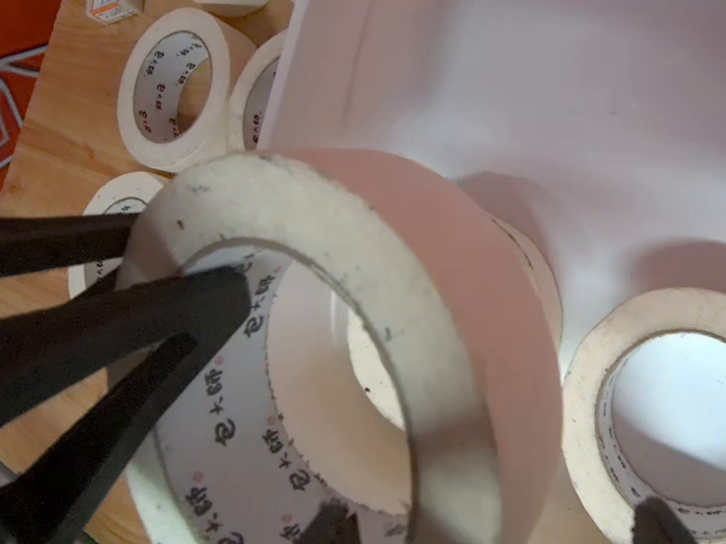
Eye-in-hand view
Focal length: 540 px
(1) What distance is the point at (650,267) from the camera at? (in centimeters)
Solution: ~25.8 centimeters
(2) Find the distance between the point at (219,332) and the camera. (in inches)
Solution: ~6.4 inches
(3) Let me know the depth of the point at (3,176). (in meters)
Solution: ~0.651 meters
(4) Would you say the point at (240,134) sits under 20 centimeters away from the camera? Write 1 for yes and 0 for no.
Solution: 0
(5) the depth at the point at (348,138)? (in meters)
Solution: ~0.340 meters
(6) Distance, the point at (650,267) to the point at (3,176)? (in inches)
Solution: ~25.6 inches
